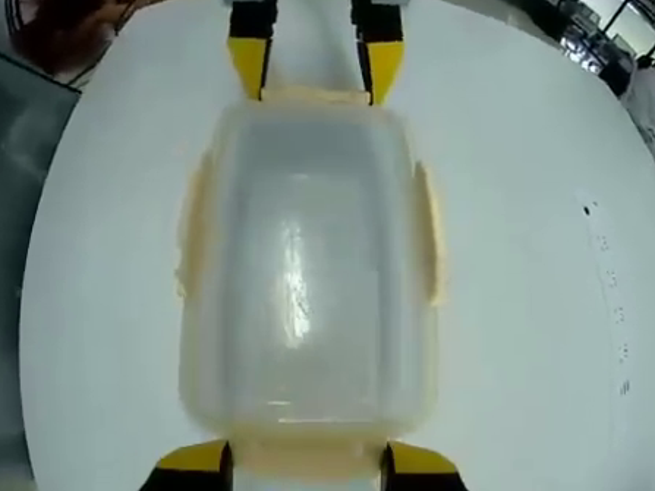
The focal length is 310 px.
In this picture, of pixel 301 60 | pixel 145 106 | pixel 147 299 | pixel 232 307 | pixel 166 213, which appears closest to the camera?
pixel 232 307

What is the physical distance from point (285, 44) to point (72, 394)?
406 millimetres

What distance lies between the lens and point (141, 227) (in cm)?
20.6

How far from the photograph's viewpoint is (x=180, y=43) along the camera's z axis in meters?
0.31

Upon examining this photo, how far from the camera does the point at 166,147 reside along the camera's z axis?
236mm

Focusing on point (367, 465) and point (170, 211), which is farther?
point (170, 211)

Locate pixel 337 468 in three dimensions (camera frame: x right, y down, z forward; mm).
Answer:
(6, 87, 99)

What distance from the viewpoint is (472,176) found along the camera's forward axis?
0.26 m

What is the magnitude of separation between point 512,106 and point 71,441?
0.57 meters

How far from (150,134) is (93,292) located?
0.500 feet

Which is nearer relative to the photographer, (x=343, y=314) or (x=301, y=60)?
(x=343, y=314)

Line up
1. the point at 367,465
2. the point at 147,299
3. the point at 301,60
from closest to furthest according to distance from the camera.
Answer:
the point at 367,465 < the point at 147,299 < the point at 301,60

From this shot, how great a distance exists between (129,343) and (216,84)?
10.04 inches

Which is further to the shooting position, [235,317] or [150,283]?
[150,283]

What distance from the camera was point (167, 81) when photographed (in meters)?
0.27

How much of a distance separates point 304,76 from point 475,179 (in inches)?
7.57

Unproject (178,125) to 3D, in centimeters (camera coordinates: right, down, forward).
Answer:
(-13.3, -11.6, 24.7)

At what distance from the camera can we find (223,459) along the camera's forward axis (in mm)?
78

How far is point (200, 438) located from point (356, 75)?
1.154 feet

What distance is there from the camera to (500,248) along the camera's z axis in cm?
23.3

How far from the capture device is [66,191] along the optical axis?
21.3 cm

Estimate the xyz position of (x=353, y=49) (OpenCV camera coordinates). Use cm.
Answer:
(3.5, -23.8, 31.6)

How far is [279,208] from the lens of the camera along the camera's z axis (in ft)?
0.62
